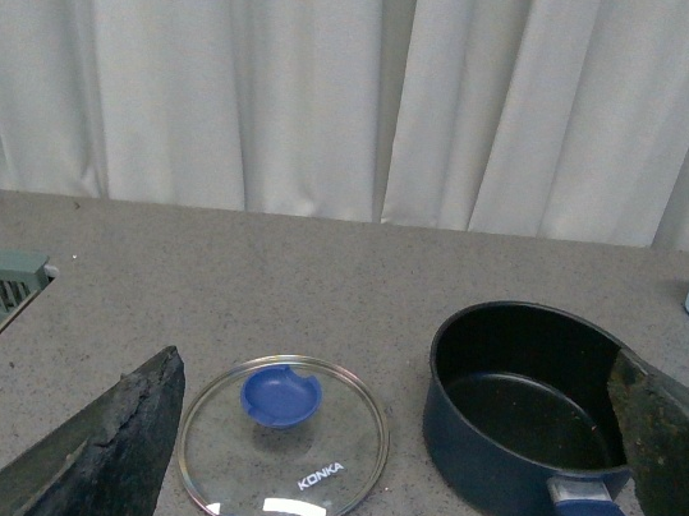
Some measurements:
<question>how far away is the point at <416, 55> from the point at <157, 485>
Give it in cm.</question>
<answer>around 59.0 cm</answer>
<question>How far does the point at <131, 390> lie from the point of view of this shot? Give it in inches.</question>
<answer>around 3.2 in</answer>
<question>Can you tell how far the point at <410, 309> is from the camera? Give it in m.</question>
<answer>around 0.571 m</answer>
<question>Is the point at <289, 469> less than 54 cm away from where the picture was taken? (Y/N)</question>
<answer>Y</answer>
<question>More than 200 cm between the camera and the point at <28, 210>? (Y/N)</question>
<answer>N</answer>
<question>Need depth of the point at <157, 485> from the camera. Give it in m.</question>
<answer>around 0.088 m</answer>
